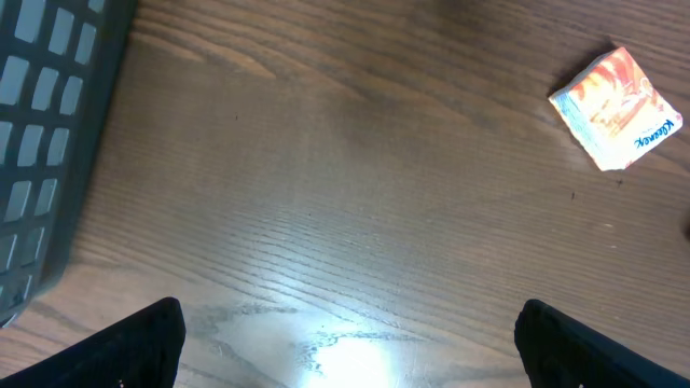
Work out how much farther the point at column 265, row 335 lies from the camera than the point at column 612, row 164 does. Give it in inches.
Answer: 1.7 inches
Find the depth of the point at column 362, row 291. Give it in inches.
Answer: 11.7 inches
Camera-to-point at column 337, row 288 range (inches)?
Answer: 11.7 inches
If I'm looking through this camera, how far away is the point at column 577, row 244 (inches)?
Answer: 11.3 inches
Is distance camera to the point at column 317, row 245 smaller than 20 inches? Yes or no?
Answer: Yes
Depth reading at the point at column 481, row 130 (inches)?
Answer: 11.2 inches
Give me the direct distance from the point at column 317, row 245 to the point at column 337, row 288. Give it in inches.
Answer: 1.6 inches
